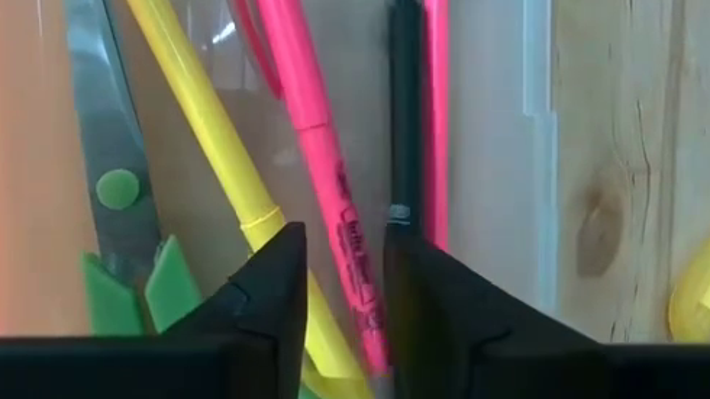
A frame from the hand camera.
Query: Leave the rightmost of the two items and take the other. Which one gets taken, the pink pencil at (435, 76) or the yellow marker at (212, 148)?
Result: The yellow marker.
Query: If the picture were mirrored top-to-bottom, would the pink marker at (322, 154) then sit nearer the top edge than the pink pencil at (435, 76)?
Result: Yes.
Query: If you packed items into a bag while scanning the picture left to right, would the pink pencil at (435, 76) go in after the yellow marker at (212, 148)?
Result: Yes.
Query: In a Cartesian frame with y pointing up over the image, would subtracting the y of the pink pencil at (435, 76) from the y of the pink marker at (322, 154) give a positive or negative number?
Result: Negative.
